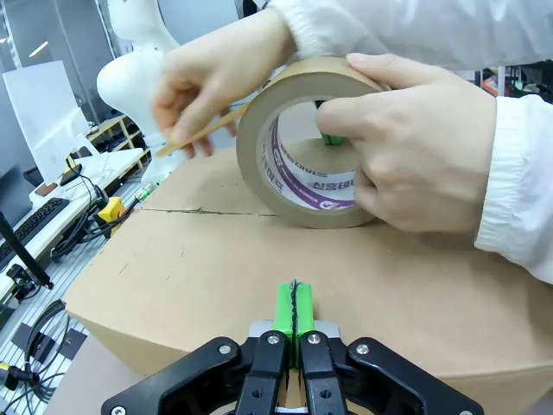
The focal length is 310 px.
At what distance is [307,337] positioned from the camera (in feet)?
0.349

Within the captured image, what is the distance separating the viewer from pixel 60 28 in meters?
2.119

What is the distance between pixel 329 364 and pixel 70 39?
11.520 ft

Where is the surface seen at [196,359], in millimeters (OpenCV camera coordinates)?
(-27, 47, 94)

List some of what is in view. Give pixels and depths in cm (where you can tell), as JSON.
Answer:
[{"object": "box", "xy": [217, 258], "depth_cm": 21.4}, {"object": "tape roll", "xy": [303, 164]}]

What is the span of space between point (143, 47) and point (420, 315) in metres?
0.712

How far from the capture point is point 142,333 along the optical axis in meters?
0.174

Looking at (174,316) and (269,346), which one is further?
(174,316)

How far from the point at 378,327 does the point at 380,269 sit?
4.0 cm

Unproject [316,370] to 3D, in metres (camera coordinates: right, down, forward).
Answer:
(0.012, 0.049, 0.090)

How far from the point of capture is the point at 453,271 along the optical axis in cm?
15.8

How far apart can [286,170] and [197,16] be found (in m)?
4.126

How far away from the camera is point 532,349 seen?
10.6cm

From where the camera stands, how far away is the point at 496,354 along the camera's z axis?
0.367ft

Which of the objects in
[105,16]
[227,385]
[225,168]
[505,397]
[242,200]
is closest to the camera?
[227,385]

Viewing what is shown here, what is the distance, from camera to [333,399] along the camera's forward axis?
0.242ft

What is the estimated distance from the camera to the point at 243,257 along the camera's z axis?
0.209m

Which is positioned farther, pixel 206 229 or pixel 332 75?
pixel 206 229
